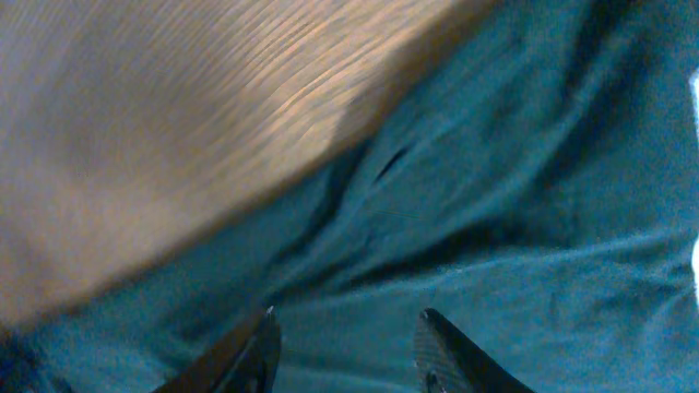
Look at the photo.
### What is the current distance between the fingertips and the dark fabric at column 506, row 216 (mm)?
110

